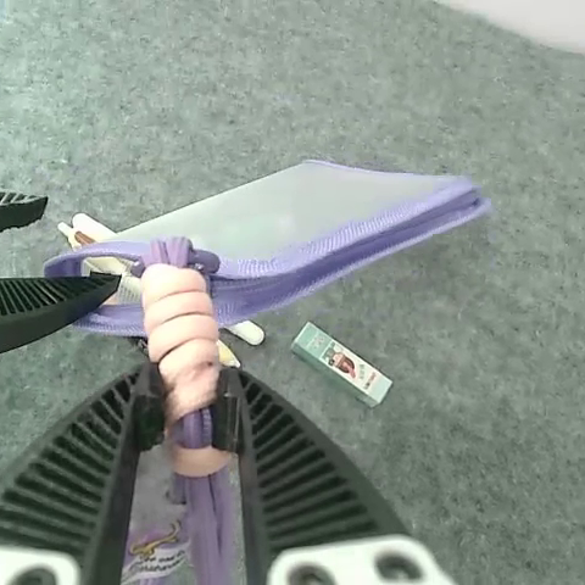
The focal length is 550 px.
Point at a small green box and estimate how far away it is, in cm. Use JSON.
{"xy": [313, 346], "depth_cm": 31.9}
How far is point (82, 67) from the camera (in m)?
0.409
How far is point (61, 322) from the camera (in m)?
0.227
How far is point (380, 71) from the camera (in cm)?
42.6
